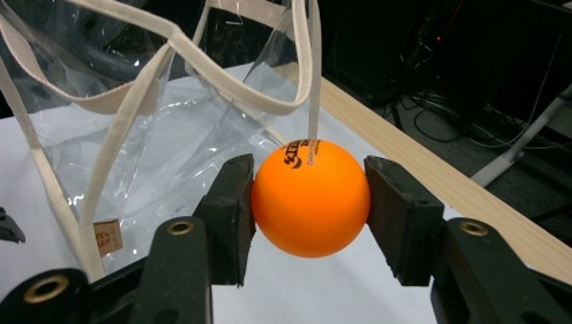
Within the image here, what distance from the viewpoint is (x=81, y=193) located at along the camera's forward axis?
11.72 inches

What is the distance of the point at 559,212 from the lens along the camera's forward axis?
3.234ft

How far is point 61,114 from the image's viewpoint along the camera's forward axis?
38.0cm

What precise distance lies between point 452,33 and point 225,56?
1.659 meters

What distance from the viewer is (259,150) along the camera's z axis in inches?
14.82

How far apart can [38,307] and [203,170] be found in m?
0.298

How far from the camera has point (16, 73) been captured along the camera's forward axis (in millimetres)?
261

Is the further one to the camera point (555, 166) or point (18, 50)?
point (555, 166)

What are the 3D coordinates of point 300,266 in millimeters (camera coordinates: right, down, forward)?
(14, 97, 272)

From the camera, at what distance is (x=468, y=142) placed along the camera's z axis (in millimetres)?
1505

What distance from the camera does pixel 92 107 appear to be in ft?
0.667

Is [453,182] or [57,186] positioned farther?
[453,182]

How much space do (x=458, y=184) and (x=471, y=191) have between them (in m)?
0.018

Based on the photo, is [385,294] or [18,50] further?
[385,294]

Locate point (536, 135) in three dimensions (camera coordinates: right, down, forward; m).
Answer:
(1.181, -0.126, 1.365)

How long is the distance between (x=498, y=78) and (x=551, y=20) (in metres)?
0.610

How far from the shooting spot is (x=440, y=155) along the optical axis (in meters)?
1.410

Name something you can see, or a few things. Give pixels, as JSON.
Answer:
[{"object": "orange ball", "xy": [310, 197]}]
